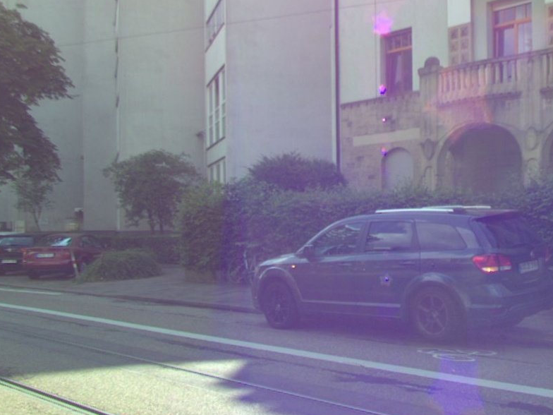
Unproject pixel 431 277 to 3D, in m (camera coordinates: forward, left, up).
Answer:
(8.50, -1.91, -0.83)

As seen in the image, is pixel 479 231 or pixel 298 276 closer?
pixel 479 231

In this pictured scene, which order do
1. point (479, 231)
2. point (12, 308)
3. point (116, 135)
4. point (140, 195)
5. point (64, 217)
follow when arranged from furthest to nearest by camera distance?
1. point (64, 217)
2. point (116, 135)
3. point (140, 195)
4. point (12, 308)
5. point (479, 231)

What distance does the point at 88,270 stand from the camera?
22006mm

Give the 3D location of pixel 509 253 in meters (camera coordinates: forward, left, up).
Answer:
(8.05, -2.77, -0.52)

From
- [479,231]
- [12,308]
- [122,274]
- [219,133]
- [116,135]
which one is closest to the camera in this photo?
[479,231]

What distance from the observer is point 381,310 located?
9.07 metres

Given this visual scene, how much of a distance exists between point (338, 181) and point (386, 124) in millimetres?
3934

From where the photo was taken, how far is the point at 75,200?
46.8 m

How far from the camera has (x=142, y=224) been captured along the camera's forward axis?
35.0 meters

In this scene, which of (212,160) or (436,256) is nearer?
(436,256)

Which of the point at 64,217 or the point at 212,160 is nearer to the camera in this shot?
the point at 212,160

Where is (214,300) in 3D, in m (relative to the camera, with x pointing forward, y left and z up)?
(14.99, 1.22, -1.88)

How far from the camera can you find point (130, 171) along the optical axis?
1227 inches

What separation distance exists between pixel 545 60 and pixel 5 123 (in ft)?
73.1

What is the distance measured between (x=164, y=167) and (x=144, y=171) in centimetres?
413

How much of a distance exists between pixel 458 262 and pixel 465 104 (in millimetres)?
9738

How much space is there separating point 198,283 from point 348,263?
1023cm

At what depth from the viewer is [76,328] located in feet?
37.0

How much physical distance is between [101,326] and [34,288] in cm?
992

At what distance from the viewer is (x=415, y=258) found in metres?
8.69

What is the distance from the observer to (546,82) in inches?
613

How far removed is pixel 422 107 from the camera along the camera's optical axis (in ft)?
60.2
